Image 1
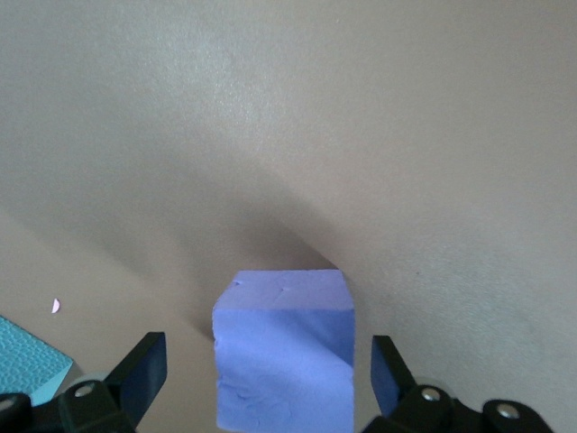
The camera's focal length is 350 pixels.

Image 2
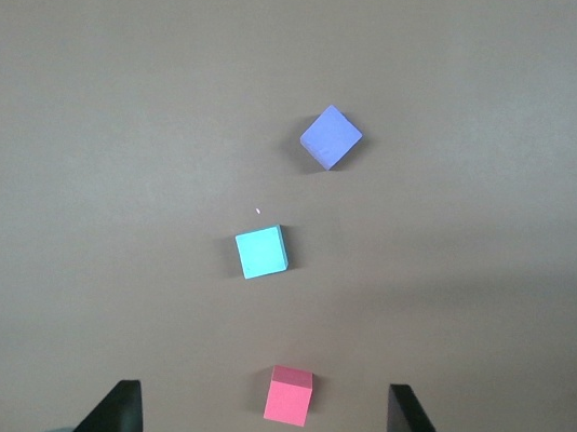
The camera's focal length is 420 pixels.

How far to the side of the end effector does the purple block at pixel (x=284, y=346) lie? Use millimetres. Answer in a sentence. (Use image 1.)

Centering the tool tip on the purple block at pixel (x=284, y=346) calls for a sideways translation of 7 mm to the right.

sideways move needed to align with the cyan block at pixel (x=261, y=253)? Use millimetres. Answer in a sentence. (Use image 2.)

The lateral offset of the cyan block at pixel (x=261, y=253) from the gripper fingertips is 32 mm to the left.

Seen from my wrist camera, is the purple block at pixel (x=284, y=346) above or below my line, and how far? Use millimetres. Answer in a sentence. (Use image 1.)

In the end effector frame, the vertical misalignment between the approach axis and the purple block at pixel (x=284, y=346) is 11 mm up.

